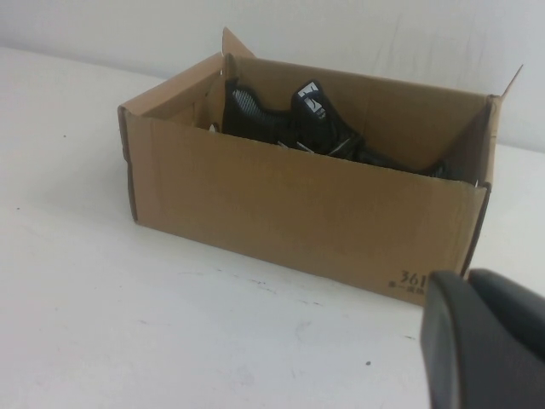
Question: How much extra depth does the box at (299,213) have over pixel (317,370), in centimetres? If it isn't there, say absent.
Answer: 6.5 centimeters

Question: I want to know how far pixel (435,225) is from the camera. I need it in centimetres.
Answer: 40.0 centimeters

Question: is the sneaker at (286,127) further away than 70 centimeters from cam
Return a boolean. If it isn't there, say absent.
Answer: false

